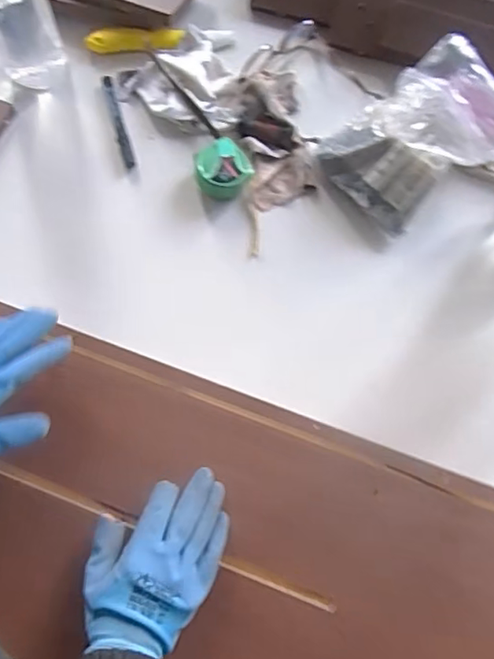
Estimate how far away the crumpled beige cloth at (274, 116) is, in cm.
70.8
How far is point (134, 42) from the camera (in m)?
0.741
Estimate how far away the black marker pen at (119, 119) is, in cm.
71.6
